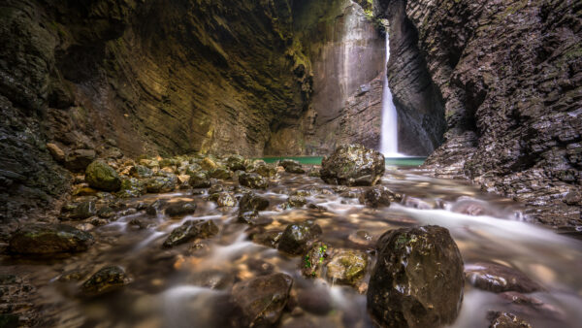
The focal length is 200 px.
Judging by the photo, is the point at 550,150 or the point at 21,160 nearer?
the point at 21,160

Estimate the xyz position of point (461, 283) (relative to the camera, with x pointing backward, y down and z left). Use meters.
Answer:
(-1.21, 0.73, -1.04)

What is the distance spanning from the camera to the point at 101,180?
3.40 m

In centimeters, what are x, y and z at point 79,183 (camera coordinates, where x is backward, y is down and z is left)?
(-329, 33, 355)

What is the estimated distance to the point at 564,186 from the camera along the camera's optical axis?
2582 mm

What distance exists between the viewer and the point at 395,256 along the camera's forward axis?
115cm

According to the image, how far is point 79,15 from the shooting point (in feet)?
15.9

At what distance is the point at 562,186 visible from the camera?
2600 millimetres

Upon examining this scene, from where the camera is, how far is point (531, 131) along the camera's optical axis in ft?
11.4

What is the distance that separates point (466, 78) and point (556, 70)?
3282 mm

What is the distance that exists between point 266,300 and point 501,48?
8.69 metres

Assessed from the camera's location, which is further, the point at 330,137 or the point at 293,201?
the point at 330,137

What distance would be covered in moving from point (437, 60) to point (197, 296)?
11.8 metres

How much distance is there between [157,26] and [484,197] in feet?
50.9

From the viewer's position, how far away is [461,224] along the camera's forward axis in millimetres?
2436

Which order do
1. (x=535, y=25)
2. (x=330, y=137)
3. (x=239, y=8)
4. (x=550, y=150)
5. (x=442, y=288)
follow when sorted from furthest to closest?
(x=330, y=137) → (x=239, y=8) → (x=535, y=25) → (x=550, y=150) → (x=442, y=288)

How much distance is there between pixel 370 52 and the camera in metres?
23.4

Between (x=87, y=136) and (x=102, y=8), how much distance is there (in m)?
3.36

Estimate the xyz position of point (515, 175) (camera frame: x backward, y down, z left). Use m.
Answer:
(-3.37, 0.19, -3.85)

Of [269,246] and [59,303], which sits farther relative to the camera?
[269,246]

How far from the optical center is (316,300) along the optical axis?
4.41ft

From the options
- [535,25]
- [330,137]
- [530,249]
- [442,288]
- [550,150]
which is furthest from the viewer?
[330,137]

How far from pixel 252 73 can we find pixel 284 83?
12.8ft
